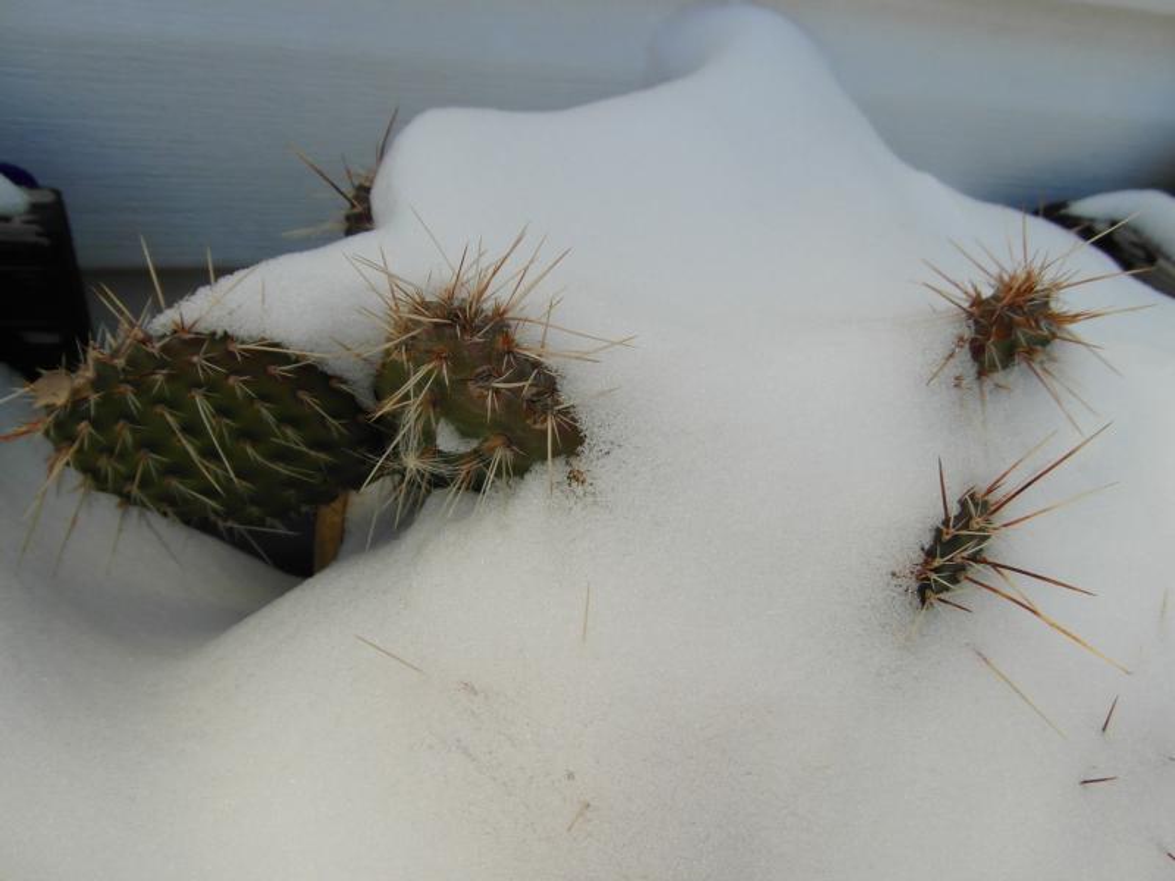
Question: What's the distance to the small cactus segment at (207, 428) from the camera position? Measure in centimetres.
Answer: about 39.6 cm

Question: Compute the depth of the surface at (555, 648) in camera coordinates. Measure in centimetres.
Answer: about 37.7 cm

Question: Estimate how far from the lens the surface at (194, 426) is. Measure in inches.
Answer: about 15.7 in

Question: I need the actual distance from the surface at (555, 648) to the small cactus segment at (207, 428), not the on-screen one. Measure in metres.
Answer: about 0.121 m

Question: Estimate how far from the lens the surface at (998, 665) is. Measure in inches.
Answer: about 15.4 in

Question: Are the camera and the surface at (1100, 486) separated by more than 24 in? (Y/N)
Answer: N

